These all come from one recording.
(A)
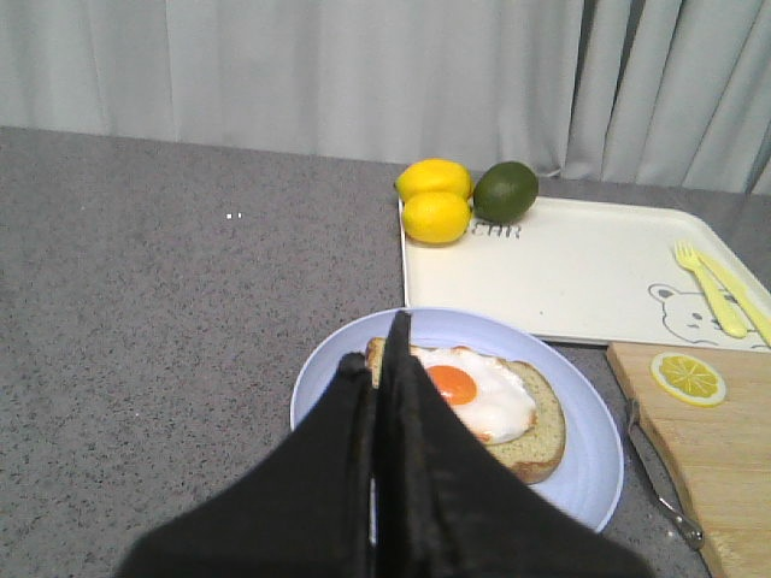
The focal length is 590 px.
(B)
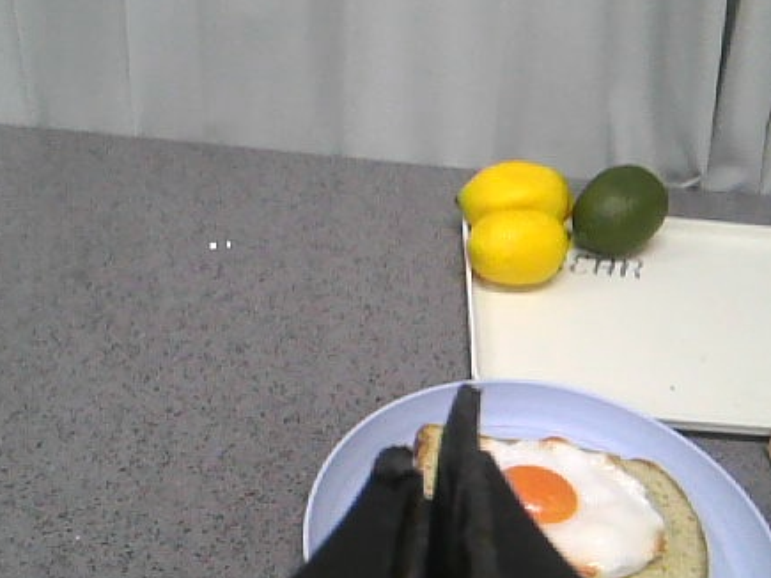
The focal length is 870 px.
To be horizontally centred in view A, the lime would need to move left.
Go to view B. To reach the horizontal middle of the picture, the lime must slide left.
